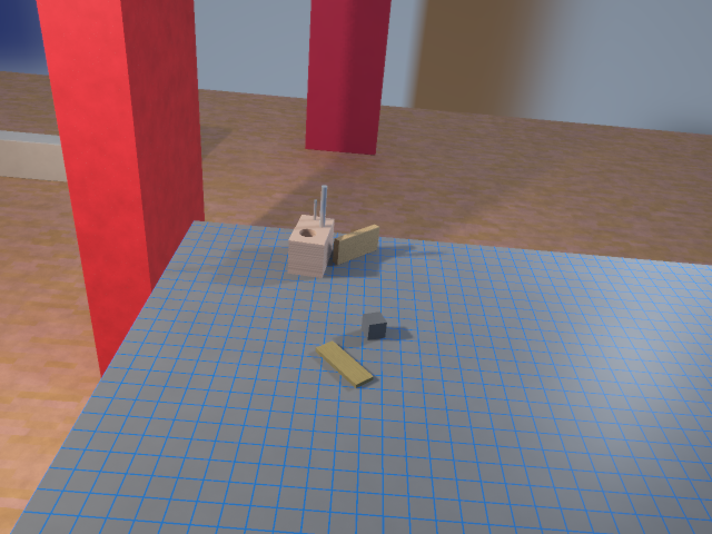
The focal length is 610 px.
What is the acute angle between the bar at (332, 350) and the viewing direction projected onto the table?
41 degrees
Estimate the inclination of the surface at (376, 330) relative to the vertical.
0 degrees
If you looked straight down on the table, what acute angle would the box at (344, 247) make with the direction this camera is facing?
45 degrees
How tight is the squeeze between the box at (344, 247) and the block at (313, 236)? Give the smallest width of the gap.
7 mm
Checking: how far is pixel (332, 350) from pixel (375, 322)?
67 mm
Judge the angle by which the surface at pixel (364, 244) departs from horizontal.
90 degrees
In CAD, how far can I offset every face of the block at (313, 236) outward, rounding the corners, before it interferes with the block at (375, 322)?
129 mm
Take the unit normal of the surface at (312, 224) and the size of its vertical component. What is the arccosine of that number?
2 degrees
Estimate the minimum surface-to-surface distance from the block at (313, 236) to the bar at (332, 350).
153 mm
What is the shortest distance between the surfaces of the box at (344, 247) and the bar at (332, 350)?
190 mm
